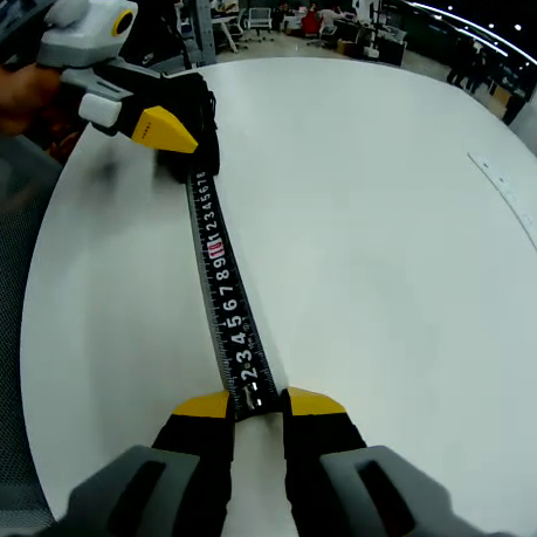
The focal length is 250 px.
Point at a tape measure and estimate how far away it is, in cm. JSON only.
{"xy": [239, 350], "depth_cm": 12.5}
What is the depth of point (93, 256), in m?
0.175
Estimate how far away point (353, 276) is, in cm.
16.1
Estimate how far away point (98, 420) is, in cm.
11.7
